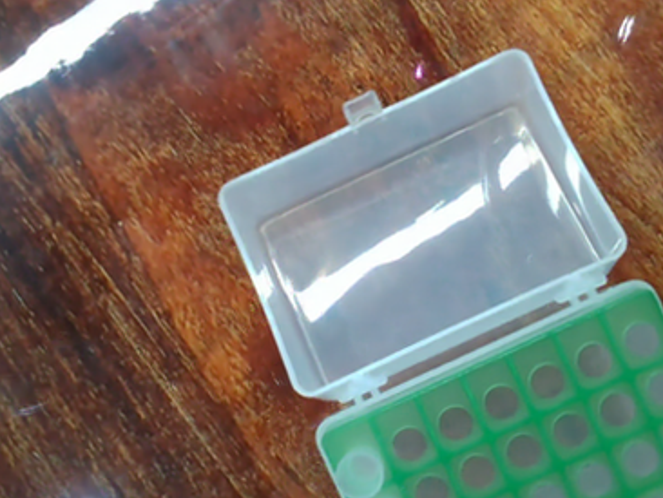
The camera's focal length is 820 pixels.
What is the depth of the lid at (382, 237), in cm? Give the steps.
True size ≈ 16.0 cm
Edges: (259, 295), (572, 148)
Size in the image = √((572 − 259)² + (295 − 148)²) = 346 px
Depth = focal length × true size ÷ size in the image = 820 × 16.0 ÷ 346 = 37.9 cm
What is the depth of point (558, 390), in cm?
26.9
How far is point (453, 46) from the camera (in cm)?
40.4
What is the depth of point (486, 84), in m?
0.39
